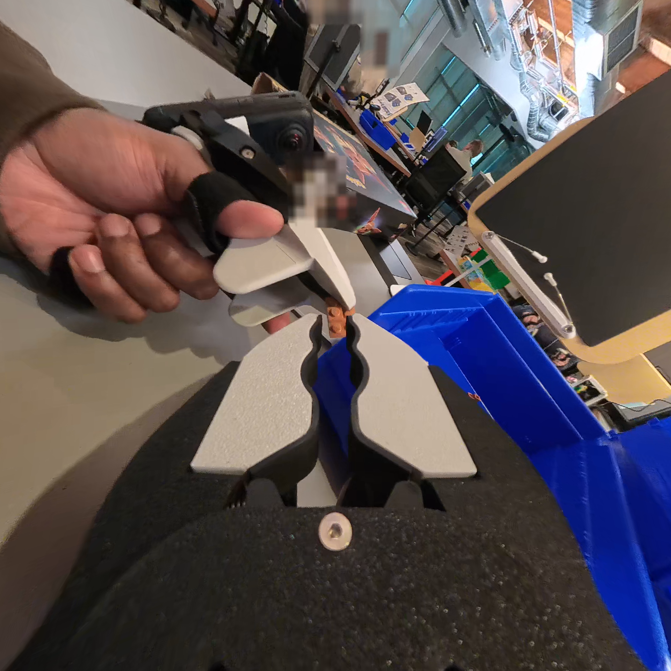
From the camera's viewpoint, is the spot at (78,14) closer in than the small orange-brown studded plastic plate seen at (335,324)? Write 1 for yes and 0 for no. 0
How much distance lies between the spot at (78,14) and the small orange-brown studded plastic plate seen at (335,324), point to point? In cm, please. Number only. 54.7
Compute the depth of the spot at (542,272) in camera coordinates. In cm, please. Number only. 45.0
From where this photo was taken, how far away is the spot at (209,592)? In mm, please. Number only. 43
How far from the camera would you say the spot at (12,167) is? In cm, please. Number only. 12.4
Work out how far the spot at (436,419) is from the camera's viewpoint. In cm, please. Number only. 7.6
